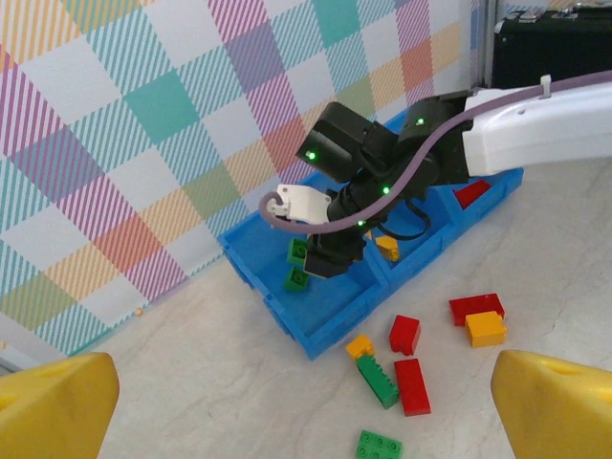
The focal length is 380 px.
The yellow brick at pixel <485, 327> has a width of 5 centimetres.
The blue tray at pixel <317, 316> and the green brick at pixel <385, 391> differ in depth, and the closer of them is the green brick.
